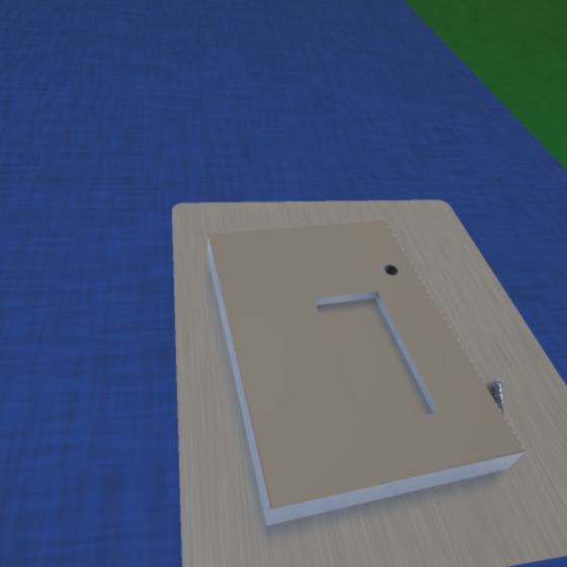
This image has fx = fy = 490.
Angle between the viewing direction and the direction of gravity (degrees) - 44 deg
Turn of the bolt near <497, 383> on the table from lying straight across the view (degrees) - 76 deg
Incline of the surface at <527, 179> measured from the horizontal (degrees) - 0 deg
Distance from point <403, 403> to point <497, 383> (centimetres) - 6.4 cm
